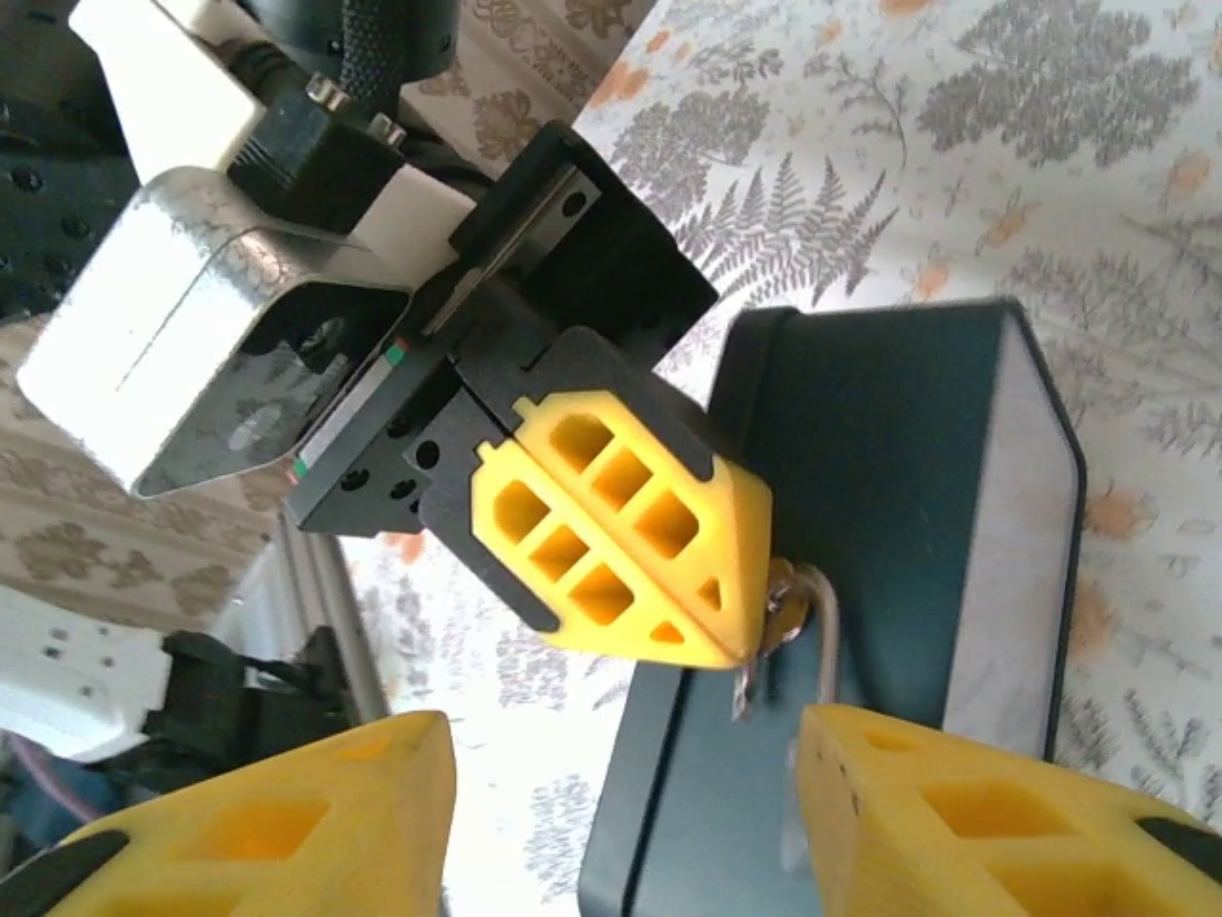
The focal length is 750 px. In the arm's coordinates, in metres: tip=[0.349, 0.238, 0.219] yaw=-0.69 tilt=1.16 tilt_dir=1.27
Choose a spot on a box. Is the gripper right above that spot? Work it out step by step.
Box: pixel (917, 459)
Where the gripper would land: (1068, 845)
Offset right in the image ≈ 0.023 m, after correcting for the viewing angle (in raw pixels, the point is left of the landing spot)
Offset up in the image ≈ 0.068 m
Image right, in the arm's axes = (cos(yaw), sin(yaw)) = (cos(-0.69), sin(-0.69)) = (0.771, -0.637)
Image up, in the arm's axes = (-sin(yaw), cos(yaw)) = (0.637, 0.771)
Move = offset right × image right + offset up × image up = 0.023 × (0.771, -0.637) + 0.068 × (0.637, 0.771) = (0.061, 0.038) m
Goal = tip + move = (0.349, 0.238) + (0.061, 0.038) = (0.410, 0.276) m
Length of the move = √(0.061² + 0.038²) = 0.072 m
Lined up (within 0.02 m)? 0.072 ≥ 0.02, so no
